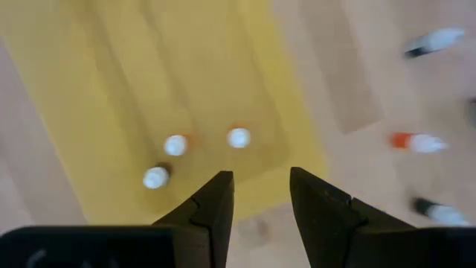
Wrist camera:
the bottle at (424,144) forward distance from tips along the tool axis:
108 millimeters
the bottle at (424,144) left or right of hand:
right
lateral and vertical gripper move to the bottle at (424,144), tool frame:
right 161 millimeters; down 29 millimeters
